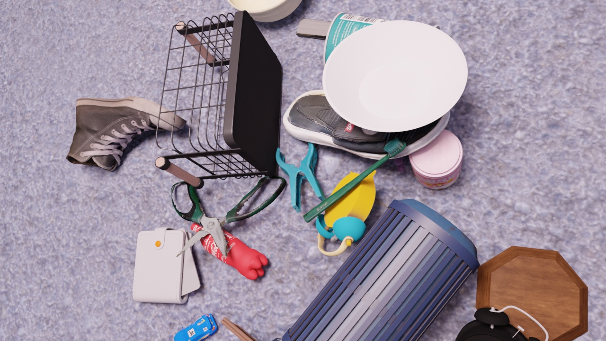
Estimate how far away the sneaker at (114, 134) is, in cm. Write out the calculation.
Opposite edges: (76, 122), (186, 122)
Actual span parallel to the image plane ≈ 19.3 cm
Span in pixels = 186 − 76 = 110 px
Focal length ≈ 430 px
Distance = focal length × actual span ÷ span in pixels = 430 × 19.3 ÷ 110 = 75.4 cm
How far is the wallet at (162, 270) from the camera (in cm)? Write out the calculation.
Opposite edges: (166, 227), (166, 303)
Actual span parallel to the image plane ≈ 12.1 cm
Span in pixels = 303 − 227 = 76 px
Distance = focal length × actual span ÷ span in pixels = 430 × 12.1 ÷ 76 = 68.5 cm
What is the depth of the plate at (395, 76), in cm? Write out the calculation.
Opposite edges: (322, 75), (467, 75)
Actual span parallel to the image plane ≈ 18.5 cm
Span in pixels = 467 − 322 = 145 px
Distance = focal length × actual span ÷ span in pixels = 430 × 18.5 ÷ 145 = 54.9 cm
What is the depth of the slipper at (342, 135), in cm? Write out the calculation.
Opposite edges: (285, 112), (434, 139)
Actual span parallel to the image plane ≈ 21.3 cm
Span in pixels = √((434 − 285)² + (139 − 112)²) = 151 px
Distance = focal length × actual span ÷ span in pixels = 430 × 21.3 ÷ 151 = 60.7 cm
